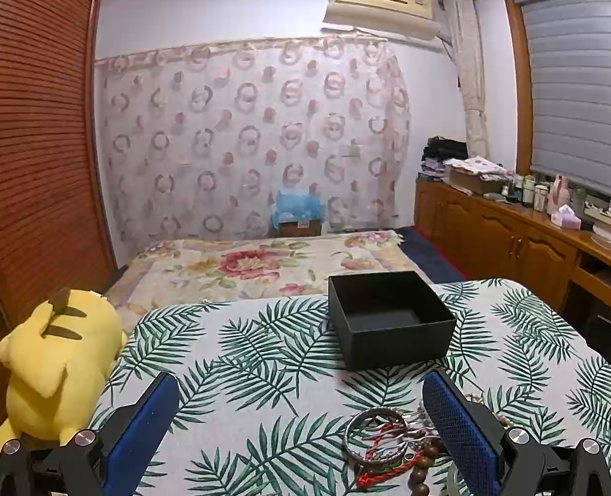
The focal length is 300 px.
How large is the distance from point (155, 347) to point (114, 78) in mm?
2278

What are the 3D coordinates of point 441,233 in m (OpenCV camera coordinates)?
(0.989, -0.129, 2.053)

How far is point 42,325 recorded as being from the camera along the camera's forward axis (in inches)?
16.97

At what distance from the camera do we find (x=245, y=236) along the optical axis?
2.24m

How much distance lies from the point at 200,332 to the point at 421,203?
7.359 feet

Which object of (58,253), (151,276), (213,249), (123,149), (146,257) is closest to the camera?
(58,253)

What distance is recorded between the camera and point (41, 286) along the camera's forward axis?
26.40 inches

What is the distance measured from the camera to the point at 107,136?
5.853 feet

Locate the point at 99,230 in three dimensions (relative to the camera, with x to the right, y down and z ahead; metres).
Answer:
(-0.895, -0.105, 1.103)

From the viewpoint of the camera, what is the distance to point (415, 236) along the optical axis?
1539 mm

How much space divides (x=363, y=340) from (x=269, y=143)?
1994mm

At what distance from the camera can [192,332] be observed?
0.38 metres

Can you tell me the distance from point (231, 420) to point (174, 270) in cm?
106.3

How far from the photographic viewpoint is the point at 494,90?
1.69 metres

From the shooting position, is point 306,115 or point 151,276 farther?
point 306,115

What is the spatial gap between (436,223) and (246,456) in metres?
2.20

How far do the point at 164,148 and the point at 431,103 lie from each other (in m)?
2.07

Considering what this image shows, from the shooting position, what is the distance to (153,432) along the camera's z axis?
0.08 m

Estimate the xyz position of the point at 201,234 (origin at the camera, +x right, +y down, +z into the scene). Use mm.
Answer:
(-772, -112, 2176)

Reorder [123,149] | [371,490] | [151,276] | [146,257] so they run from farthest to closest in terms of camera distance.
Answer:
[123,149] > [146,257] > [151,276] > [371,490]

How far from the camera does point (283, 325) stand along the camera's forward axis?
15.57 inches

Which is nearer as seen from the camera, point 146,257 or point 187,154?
point 146,257

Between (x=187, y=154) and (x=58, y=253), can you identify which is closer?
(x=58, y=253)
